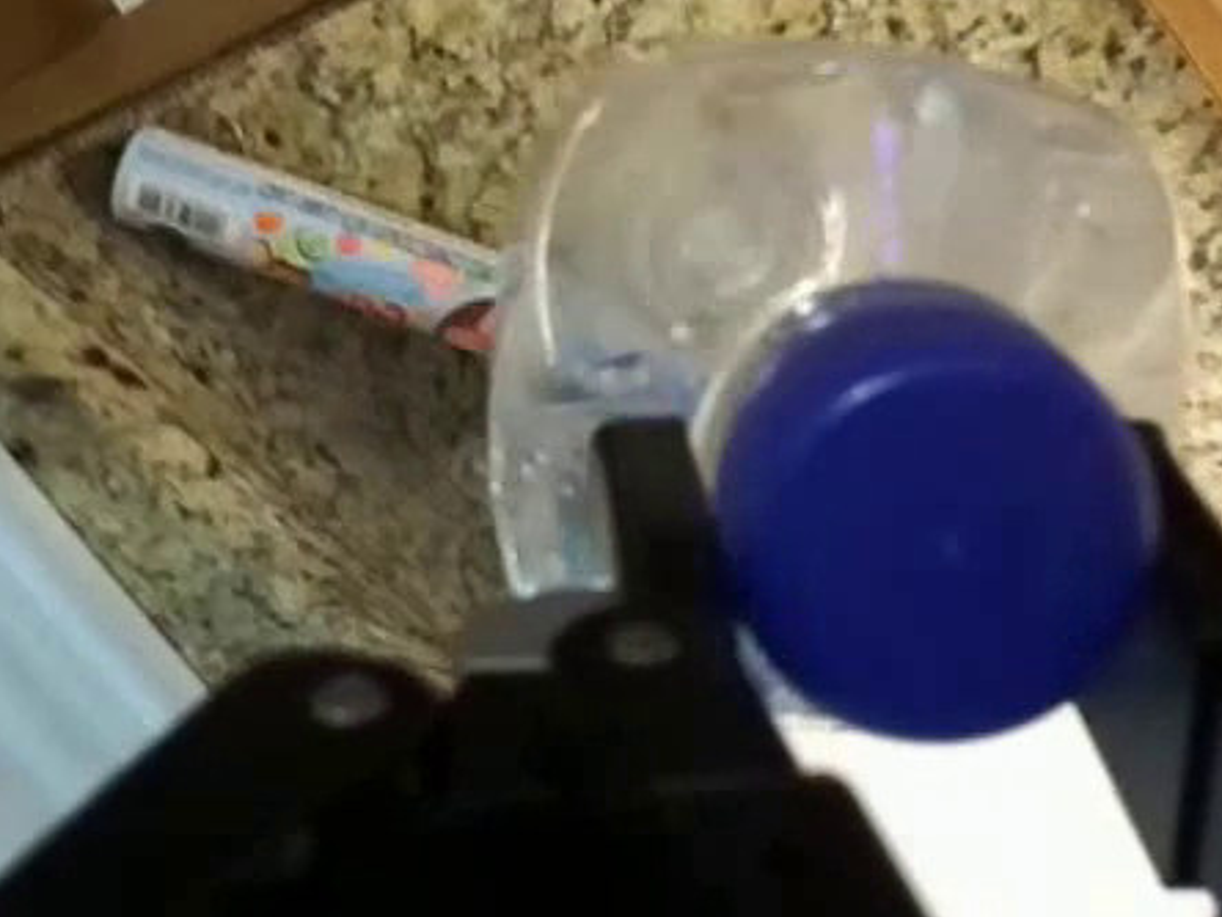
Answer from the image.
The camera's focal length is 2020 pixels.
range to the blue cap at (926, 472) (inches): 5.8
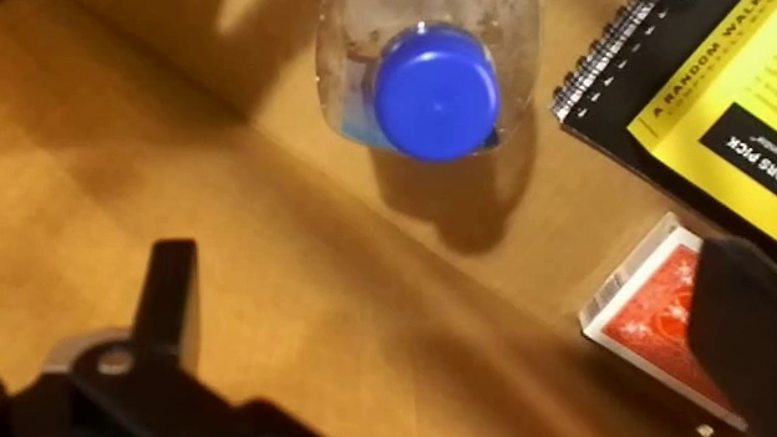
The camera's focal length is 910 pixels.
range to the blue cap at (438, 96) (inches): 8.6
